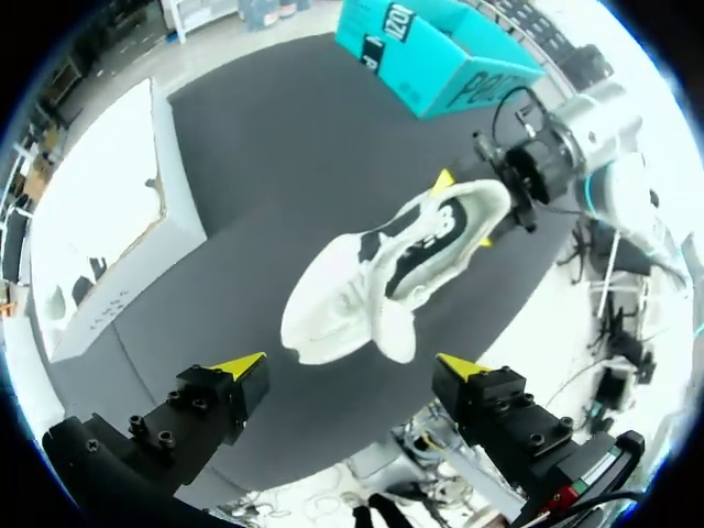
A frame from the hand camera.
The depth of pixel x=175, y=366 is 8.9 inches.
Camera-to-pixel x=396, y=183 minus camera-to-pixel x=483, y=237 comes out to 3.1 inches.
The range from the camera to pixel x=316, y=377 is 10.5 inches.
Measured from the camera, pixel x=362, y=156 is 11.7 inches away.
